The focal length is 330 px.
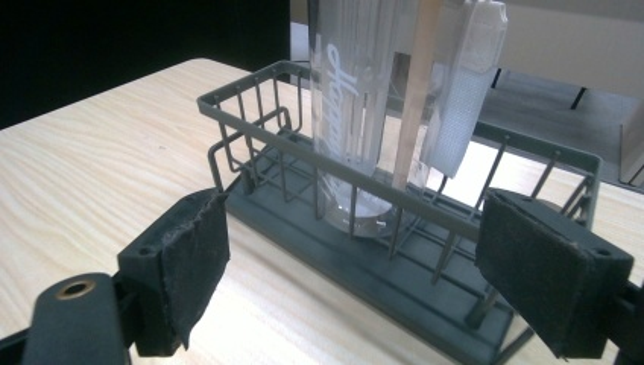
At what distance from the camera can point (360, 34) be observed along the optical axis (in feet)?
0.440

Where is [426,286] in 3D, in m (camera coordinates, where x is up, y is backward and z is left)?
(-0.067, -0.211, -0.067)

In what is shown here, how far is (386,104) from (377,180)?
0.037 m

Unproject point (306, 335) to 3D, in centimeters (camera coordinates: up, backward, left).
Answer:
(-9.7, -20.8, 1.0)

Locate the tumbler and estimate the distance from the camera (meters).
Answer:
[365, 98], 0.150 meters

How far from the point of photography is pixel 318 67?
0.507 ft

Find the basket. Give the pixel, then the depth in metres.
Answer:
[380,266], 0.224 metres

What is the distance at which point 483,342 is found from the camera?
187 millimetres

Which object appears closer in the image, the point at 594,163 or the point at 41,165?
the point at 594,163

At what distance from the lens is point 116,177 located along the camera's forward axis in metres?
0.324

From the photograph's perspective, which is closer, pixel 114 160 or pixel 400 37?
pixel 400 37

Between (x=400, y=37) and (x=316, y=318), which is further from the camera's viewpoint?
(x=316, y=318)

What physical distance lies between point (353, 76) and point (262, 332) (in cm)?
16.4

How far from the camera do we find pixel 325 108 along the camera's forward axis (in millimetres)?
163

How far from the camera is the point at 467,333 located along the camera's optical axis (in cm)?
19.2

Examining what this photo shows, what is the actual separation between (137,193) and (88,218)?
0.042 m

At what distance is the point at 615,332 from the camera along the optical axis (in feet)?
0.204

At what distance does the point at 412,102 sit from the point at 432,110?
0.013 m

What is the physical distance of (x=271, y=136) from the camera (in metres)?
0.195
